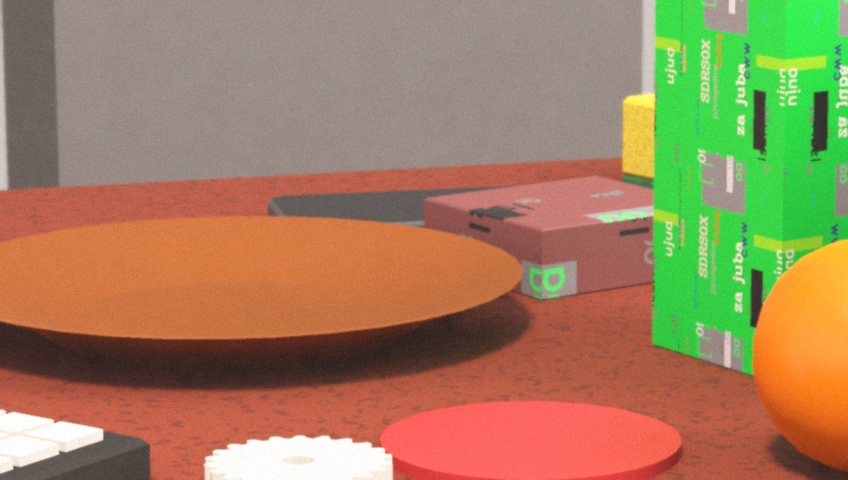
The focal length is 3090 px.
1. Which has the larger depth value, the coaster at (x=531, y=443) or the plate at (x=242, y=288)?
The plate
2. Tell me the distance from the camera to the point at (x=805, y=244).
About 39.4 in
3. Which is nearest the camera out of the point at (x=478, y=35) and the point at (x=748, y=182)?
The point at (x=748, y=182)
